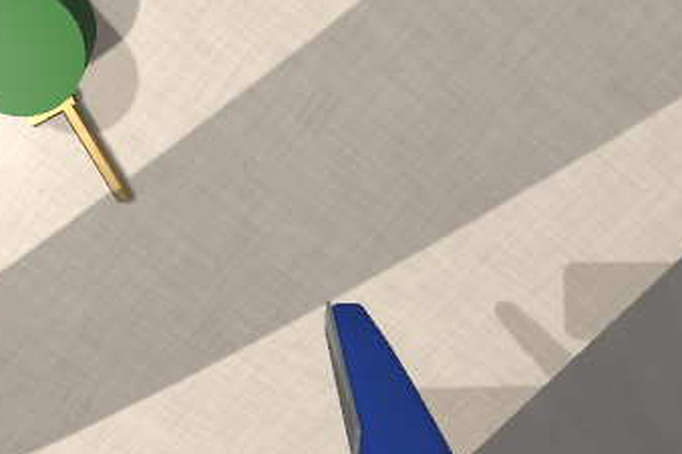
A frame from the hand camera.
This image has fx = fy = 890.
Prompt: How much does the wrist need to advance for the fingertips to be even with the cylinder at 23,41 in millimetres? Digits only.
Response: 179

Prompt: With 130 mm more along my pointing direction, would I still be short of the hex key at 89,145?
Response: Yes

Prompt: Relative to the hand, does the hex key at 89,145 fall on the left or right?
Response: left

Prompt: Would the tool's pointing direction hit within 40 mm of the cylinder at 23,41?
Response: No

